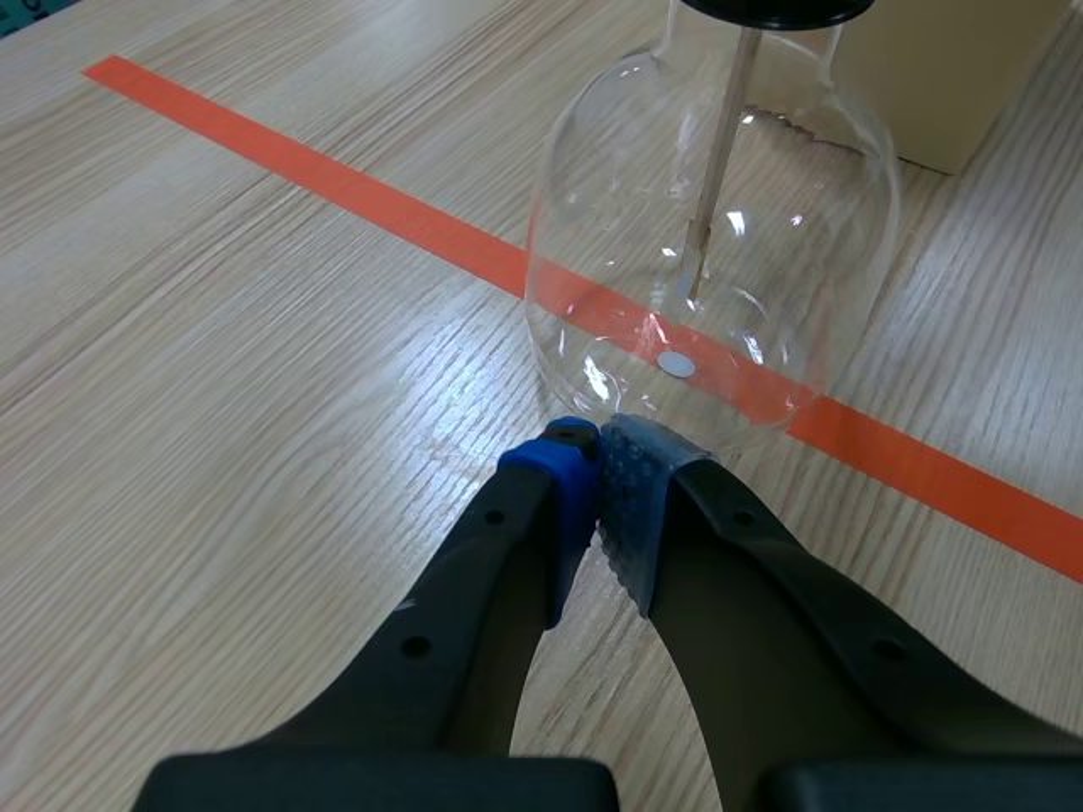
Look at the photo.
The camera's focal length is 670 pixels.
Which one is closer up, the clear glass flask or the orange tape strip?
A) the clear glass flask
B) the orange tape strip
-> B
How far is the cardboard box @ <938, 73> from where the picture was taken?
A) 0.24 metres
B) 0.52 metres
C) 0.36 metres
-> A
